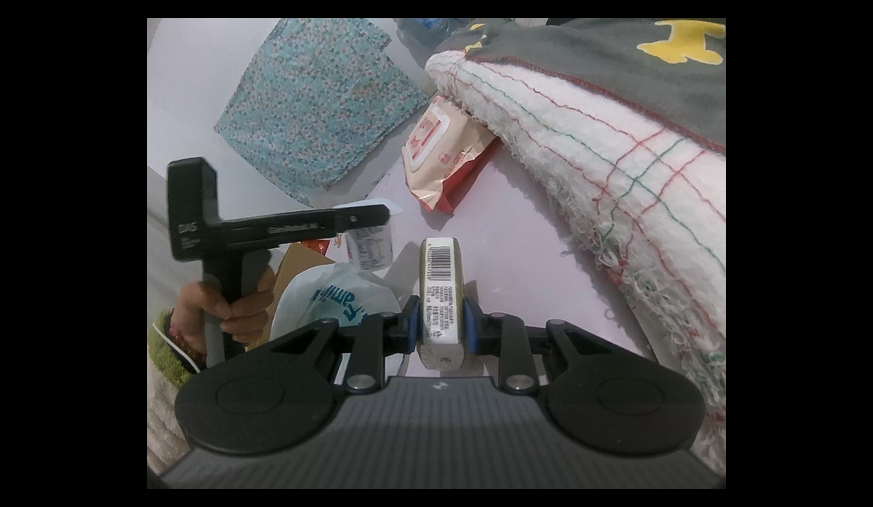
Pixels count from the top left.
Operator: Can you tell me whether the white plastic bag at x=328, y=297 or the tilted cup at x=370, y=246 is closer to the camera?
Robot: the tilted cup
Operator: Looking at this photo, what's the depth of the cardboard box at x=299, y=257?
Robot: 0.47 m
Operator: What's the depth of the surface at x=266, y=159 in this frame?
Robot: 1.53 m
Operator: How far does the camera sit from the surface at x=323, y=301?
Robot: 0.26 m
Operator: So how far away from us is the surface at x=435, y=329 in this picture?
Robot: 0.12 m
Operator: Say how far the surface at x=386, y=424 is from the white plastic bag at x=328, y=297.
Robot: 0.25 m
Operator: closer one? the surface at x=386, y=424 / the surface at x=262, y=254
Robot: the surface at x=386, y=424
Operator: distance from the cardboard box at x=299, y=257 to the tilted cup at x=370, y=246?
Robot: 0.34 m
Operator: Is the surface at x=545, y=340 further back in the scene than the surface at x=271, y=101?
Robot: no
